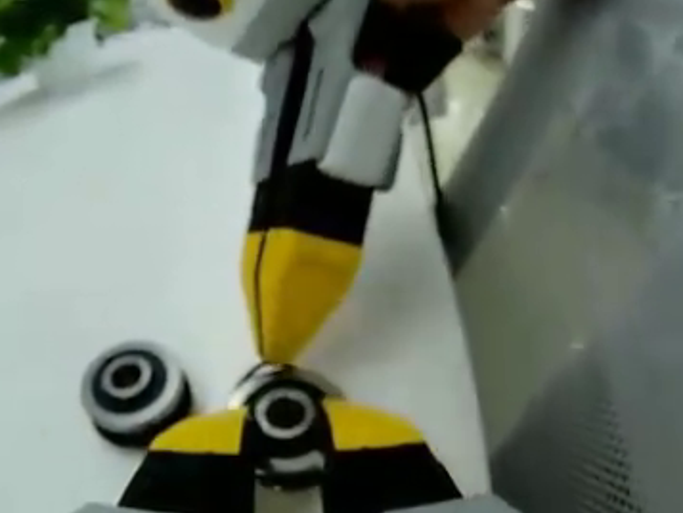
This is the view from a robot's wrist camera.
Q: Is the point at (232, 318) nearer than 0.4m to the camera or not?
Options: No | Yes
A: Yes
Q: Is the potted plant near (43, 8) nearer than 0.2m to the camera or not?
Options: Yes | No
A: No
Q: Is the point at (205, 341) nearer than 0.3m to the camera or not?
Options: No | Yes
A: Yes
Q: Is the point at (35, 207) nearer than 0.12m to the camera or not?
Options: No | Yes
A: No
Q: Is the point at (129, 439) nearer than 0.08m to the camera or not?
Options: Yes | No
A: No
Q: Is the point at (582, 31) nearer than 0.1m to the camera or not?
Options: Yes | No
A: No
